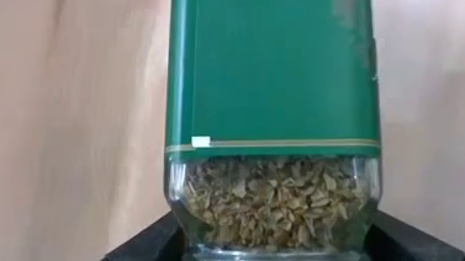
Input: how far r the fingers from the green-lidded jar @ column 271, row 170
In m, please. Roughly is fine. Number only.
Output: 0.04
